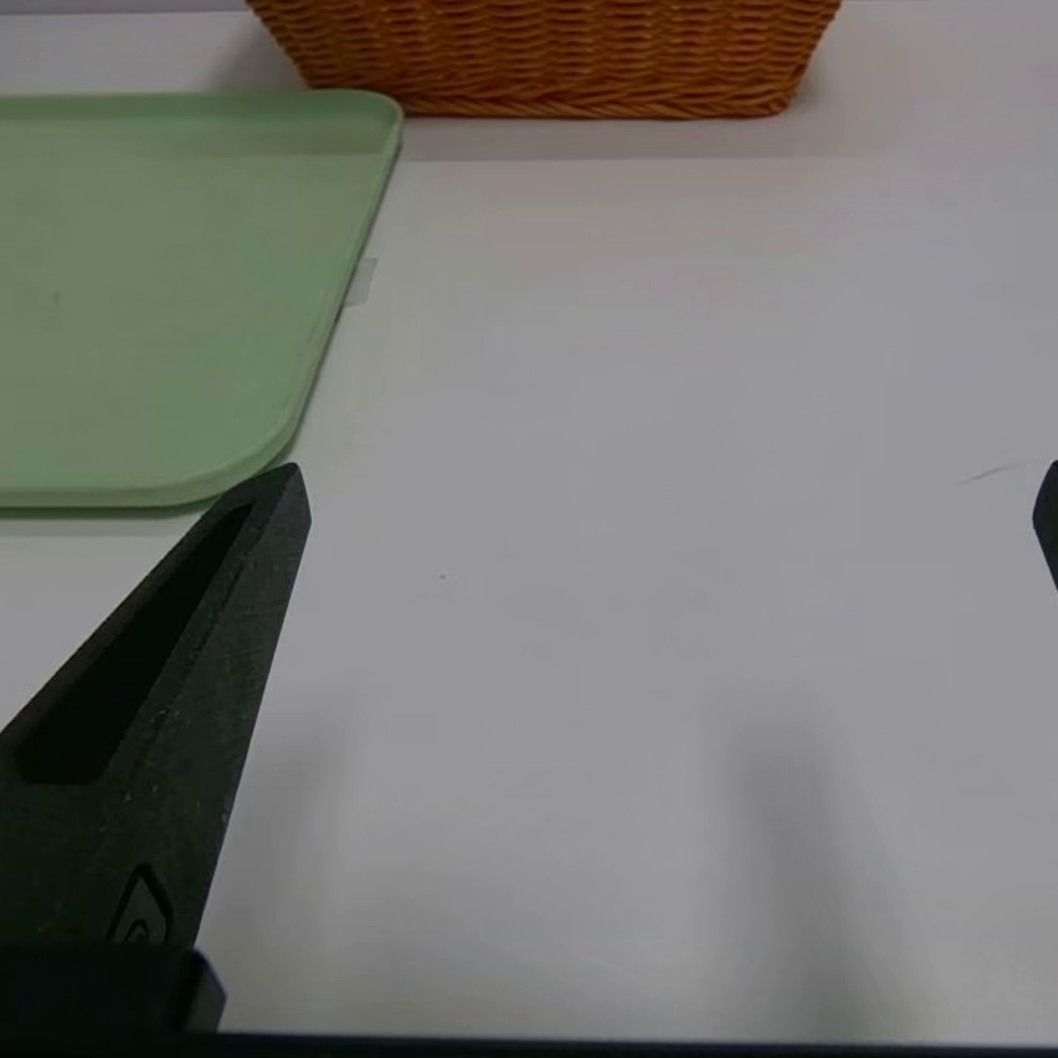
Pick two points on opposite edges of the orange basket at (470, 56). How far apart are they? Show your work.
Physical size ≈ 22.7 cm
Edge pixels: (293, 59), (808, 59)
Size in the image = 808 - 293 = 515 px
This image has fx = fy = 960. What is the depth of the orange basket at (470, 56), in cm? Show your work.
Distance = focal length · physical size / size in the image = 960 · 22.7 / 515 = 42.3 cm
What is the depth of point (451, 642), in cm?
22.9
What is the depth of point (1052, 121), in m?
0.43
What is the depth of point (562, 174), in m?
0.40
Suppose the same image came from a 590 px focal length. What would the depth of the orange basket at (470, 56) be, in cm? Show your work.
Distance = focal length · physical size / size in the image = 590 · 22.7 / 515 = 26.0 cm
